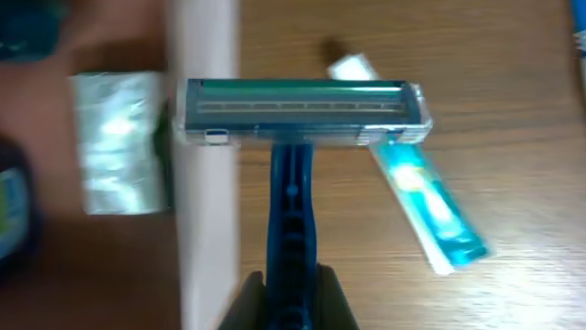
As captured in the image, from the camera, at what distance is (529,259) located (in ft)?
0.776

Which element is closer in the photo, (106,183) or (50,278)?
(106,183)

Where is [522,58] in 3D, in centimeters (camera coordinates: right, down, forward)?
(12.8, -6.0, 21.1)

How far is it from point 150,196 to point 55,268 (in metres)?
0.116

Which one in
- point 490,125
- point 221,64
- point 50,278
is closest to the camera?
point 221,64

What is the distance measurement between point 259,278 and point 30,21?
219 millimetres

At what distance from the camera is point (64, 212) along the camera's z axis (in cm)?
25.4

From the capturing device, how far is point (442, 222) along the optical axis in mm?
230

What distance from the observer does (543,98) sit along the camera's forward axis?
8.46 inches

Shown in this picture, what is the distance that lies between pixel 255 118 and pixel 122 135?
151 mm

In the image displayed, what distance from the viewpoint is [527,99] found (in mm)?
216

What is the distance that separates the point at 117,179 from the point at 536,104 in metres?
0.245

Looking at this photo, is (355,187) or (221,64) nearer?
(221,64)

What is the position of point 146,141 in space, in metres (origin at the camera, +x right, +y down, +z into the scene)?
(-0.084, -0.014, 0.208)

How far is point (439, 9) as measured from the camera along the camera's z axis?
0.209 meters

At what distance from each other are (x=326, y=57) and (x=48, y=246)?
235 mm

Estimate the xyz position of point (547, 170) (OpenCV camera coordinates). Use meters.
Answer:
(0.149, 0.003, 0.224)

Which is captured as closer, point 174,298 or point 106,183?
point 106,183

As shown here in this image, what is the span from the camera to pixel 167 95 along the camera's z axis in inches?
8.29

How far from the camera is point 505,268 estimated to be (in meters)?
0.239

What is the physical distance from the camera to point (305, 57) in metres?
0.220

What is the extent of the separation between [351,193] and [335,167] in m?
0.020

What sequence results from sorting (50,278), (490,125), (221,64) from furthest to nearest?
(50,278) → (490,125) → (221,64)
